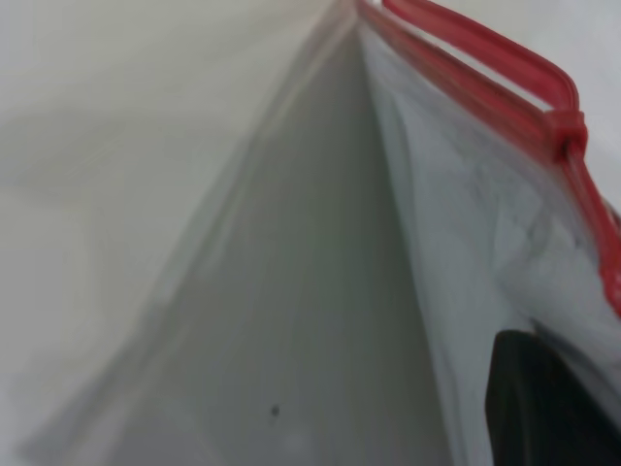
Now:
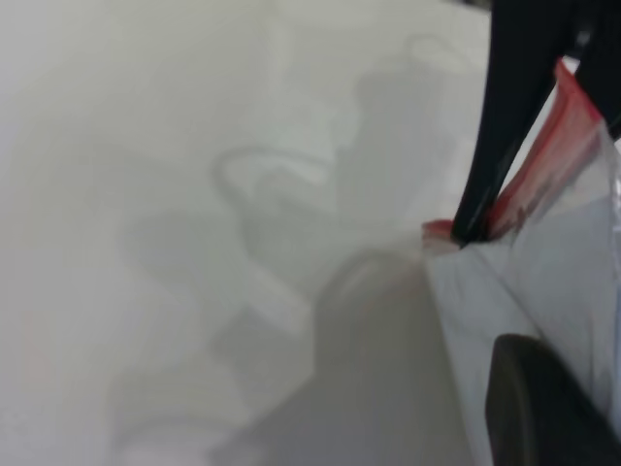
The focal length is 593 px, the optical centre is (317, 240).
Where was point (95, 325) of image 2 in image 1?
[49, 103]
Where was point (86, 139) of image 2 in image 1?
out of view
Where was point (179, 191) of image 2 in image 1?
[189, 13]
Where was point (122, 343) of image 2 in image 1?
[74, 136]
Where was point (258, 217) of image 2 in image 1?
[263, 83]
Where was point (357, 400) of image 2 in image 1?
[305, 306]
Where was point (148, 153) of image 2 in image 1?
out of view
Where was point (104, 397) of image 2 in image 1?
[33, 183]
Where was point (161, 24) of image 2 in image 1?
out of view
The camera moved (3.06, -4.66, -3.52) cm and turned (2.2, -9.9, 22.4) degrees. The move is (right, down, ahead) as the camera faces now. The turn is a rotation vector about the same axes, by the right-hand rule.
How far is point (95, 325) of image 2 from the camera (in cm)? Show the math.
In image 1: (49, 103)
Lens distortion: small
Corrected for the turn = (49, 103) rotated by (-2.2, 9.9, -22.4) degrees = (138, 220)
Parallax in y = 220 - 325 = -105 px
Pixels from centre = 220 - 240 = -20 px
Depth = (focal length · move down - pixels from centre · move ahead) / parallax = (593 · (-4.66) - (-20) · (-3.52)) / (-105) = (-2763.38 - 70.4) / (-105) = -2833.78 / (-105) = 27.0 cm
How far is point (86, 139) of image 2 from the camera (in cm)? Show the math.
In image 1: out of view, so can't triangulate
Depth by eye ≈ 32.7 cm
